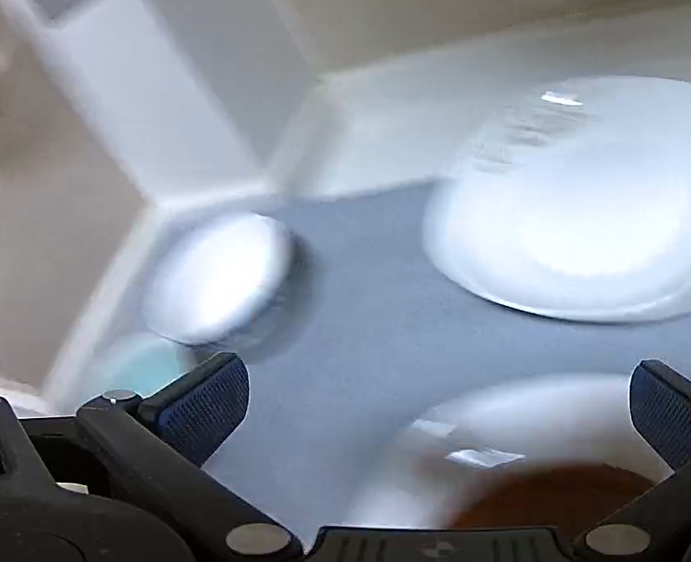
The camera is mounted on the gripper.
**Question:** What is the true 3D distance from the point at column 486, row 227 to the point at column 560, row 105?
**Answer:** I get 0.111 meters.

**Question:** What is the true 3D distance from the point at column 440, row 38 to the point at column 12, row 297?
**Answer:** I get 0.438 meters.

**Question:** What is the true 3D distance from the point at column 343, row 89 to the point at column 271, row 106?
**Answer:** I get 0.110 meters.

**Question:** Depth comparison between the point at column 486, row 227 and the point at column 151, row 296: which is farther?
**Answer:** That would be the point at column 151, row 296.

